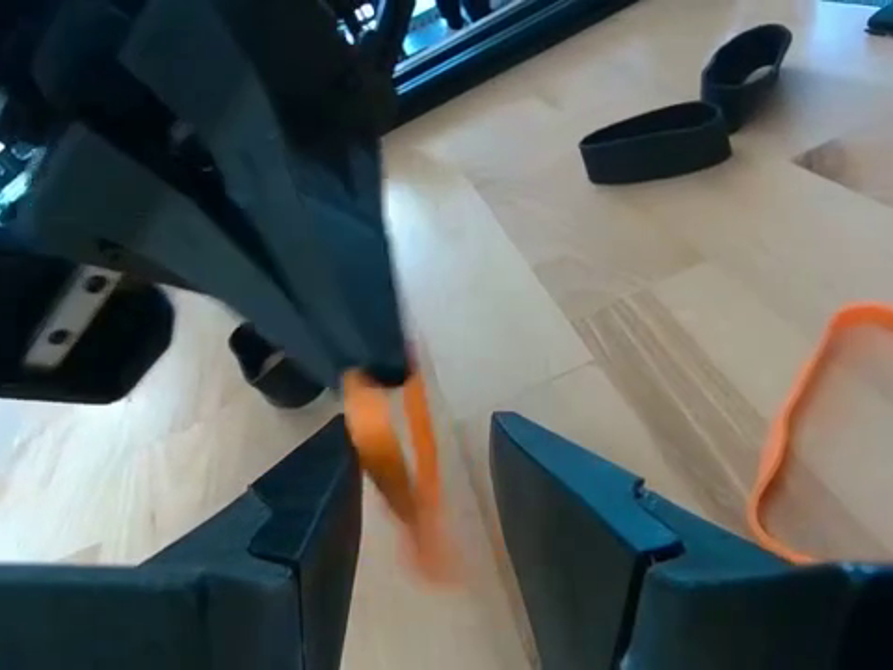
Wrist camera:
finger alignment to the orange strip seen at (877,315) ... Right by 0.11 m; up by 0.01 m.
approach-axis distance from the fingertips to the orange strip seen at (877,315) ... 0.04 m.
